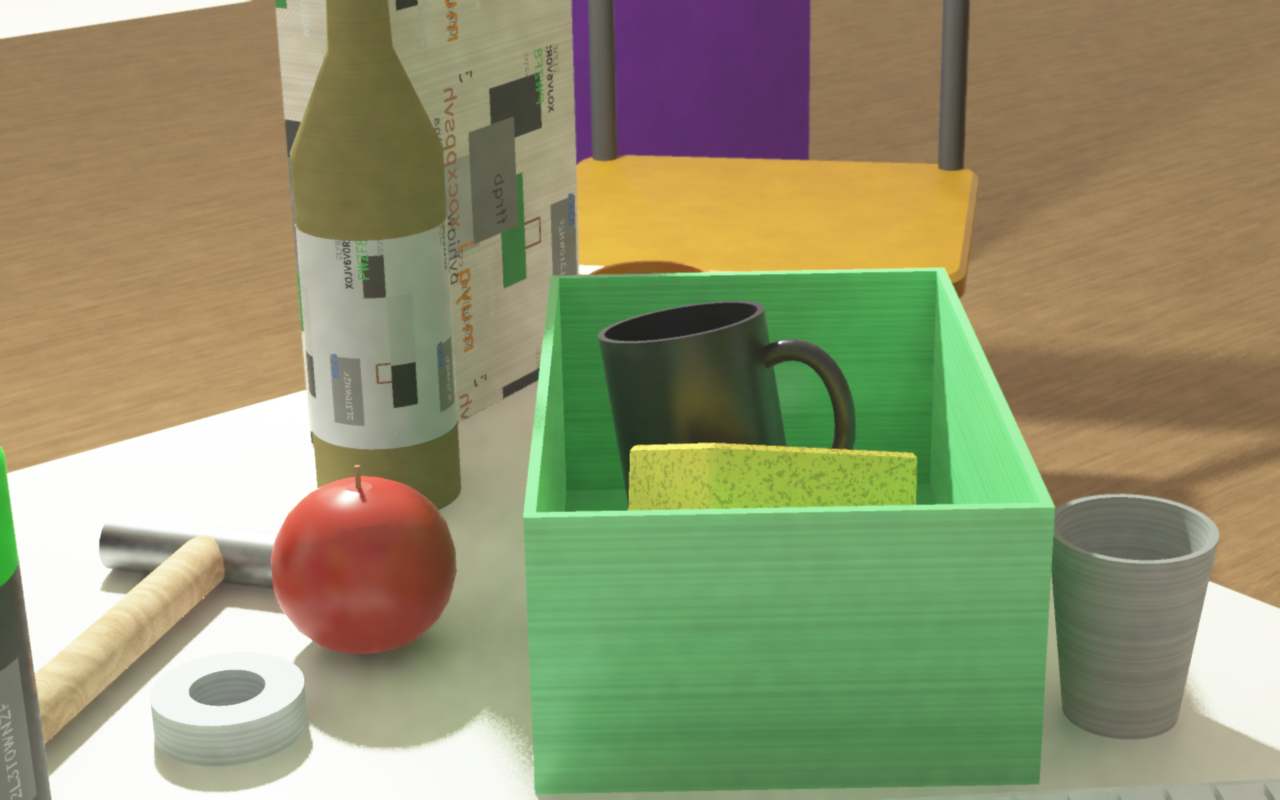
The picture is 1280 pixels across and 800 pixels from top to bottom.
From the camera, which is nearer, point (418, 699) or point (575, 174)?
point (418, 699)

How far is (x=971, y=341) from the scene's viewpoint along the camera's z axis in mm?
977

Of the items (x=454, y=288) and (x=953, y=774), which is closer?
(x=953, y=774)

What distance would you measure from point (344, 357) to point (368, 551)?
174mm

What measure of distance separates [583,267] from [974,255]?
1.672m

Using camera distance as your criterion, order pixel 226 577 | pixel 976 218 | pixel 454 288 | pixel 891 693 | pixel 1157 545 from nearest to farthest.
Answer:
pixel 891 693, pixel 1157 545, pixel 226 577, pixel 454 288, pixel 976 218

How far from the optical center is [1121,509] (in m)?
0.898

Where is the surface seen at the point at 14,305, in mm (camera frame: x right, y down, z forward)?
(-995, -150, 3391)

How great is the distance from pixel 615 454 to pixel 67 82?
13.492 ft

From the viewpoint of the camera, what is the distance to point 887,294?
1.082 metres

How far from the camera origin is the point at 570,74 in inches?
49.33

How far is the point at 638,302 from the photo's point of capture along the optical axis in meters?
1.083

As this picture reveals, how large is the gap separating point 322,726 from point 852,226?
4.206 ft

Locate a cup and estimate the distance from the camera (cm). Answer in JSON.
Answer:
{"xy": [1128, 609], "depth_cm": 84.7}

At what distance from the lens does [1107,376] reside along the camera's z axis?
299.7 centimetres

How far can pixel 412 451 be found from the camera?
108.6 cm

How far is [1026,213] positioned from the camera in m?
3.771

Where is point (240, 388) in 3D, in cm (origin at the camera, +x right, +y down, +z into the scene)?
(-56.6, -1.6, 301.9)
